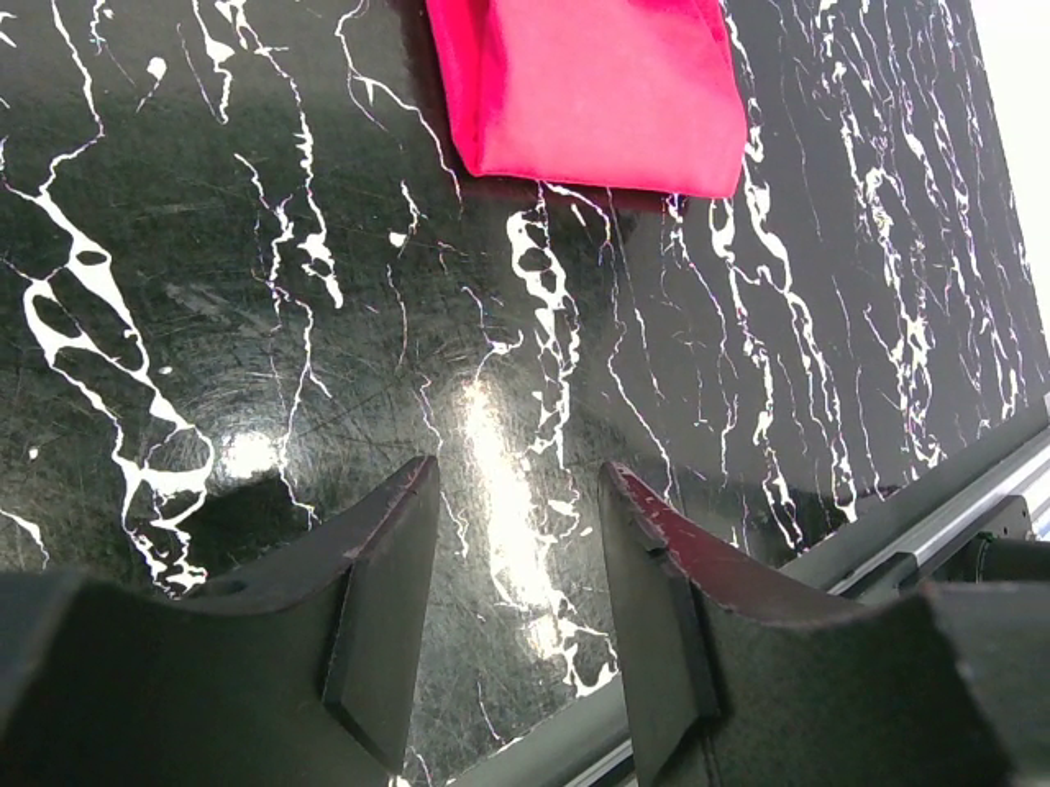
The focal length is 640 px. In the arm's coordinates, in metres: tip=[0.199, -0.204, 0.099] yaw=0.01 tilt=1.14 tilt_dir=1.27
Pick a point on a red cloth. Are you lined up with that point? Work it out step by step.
Red cloth: pixel (614, 94)
Going straight down, the gripper lands at: (376, 490)
Gap right in the image ≈ 0.081 m
Gap up in the image ≈ 0.166 m
Image right, in the arm's axes = (cos(yaw), sin(yaw)) = (cos(0.01), sin(0.01)) = (1.000, 0.010)
Image up, in the arm's axes = (-sin(yaw), cos(yaw)) = (-0.010, 1.000)
Move = gap right × image right + gap up × image up = 0.081 × (1.000, 0.010) + 0.166 × (-0.010, 1.000) = (0.079, 0.167) m
Goal = tip + move = (0.199, -0.204) + (0.079, 0.167) = (0.278, -0.037) m
Length of the move = √(0.079² + 0.167²) = 0.185 m
Lined up (within 0.02 m)? 0.185 ≥ 0.02, so no
